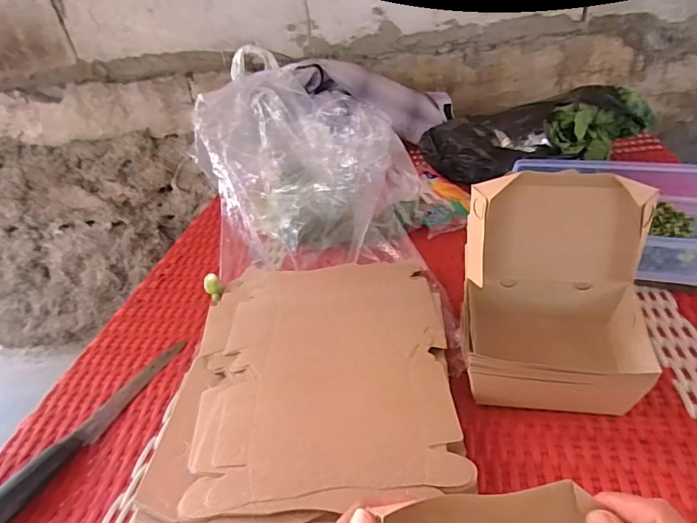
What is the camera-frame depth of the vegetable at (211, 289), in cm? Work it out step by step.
Opposite edges: (206, 274), (219, 300)
Physical size parallel to the image plane ≈ 3.7 cm
Size in pixels = √((219 - 206)² + (300 - 274)²) = 29 px
Focal length ≈ 480 px
Distance from the camera = focal length · physical size / size in pixels = 480 · 3.7 / 29 = 61.2 cm
